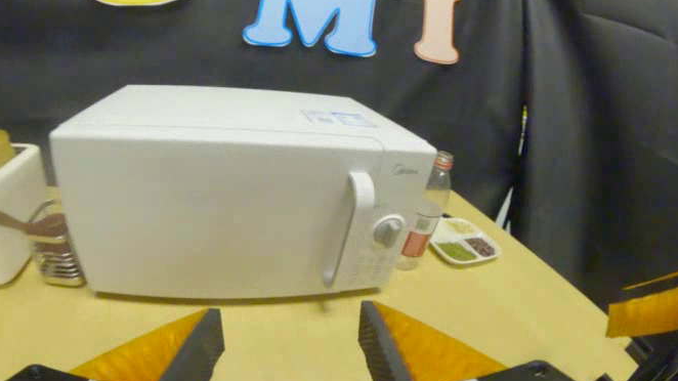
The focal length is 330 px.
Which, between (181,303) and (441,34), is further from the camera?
(441,34)

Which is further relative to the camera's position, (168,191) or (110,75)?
(110,75)

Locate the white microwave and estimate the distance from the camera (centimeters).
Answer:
(209, 207), 32.2 centimeters

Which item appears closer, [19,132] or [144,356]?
[144,356]

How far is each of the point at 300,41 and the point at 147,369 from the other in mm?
816

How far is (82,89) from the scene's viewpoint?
518 mm

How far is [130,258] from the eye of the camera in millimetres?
322

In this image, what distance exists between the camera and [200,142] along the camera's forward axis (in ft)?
0.941

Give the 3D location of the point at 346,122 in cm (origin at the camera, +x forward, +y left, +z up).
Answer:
(42.1, -1.1, 10.1)

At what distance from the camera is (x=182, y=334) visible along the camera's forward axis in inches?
4.29

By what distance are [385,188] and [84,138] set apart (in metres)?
0.334

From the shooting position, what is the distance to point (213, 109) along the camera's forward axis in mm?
375

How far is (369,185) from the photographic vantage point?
0.356 meters

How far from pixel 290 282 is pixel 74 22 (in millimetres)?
739

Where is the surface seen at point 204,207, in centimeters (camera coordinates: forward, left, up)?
(32.0, 14.0, -2.1)

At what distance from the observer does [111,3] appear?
1.515 feet

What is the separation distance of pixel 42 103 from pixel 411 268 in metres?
0.863

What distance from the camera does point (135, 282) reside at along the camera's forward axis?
34.1cm

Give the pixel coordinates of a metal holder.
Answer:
[49,253]
